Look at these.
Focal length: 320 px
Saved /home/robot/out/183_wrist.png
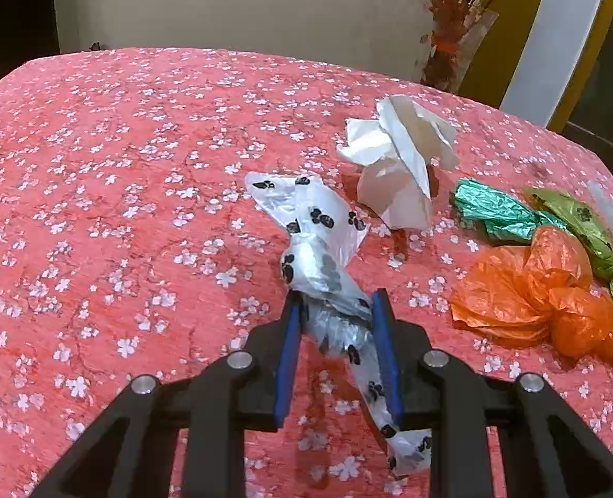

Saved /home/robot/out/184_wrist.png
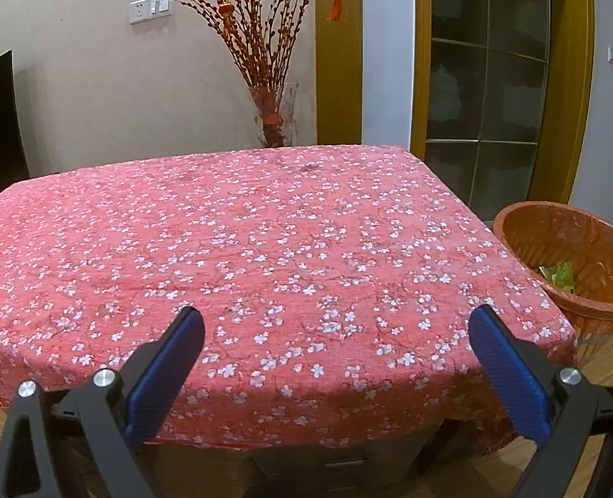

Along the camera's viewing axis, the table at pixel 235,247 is 36.8cm out.
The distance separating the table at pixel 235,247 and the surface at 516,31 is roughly 189.6cm.
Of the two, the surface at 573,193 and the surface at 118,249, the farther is the surface at 573,193.
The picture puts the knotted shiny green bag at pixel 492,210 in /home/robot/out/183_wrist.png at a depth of 21.4cm.
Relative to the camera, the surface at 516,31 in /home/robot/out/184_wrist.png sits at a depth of 117.8cm.
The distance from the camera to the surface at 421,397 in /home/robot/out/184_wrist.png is 22.4cm.
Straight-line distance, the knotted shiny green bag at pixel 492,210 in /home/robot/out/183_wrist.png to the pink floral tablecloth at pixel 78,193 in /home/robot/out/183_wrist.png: 32.1cm.
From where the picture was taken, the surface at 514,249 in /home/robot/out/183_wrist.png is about 18.8cm away.
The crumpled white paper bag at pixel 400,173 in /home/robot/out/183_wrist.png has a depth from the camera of 17.6cm.
